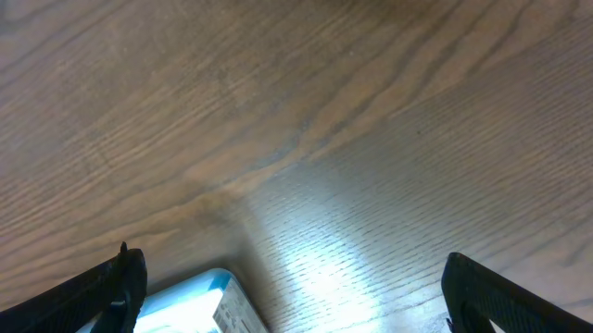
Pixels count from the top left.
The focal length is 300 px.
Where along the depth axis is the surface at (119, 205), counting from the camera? Looks like 29.4 centimeters.
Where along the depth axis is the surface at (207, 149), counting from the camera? Looks like 27.0 centimeters.
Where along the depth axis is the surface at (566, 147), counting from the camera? Looks like 23.1 centimeters.
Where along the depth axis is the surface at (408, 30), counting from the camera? Looks like 23.0 centimeters.
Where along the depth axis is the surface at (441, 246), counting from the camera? Looks like 26.0 centimeters.
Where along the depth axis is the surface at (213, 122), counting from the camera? Looks like 26.5 centimeters.
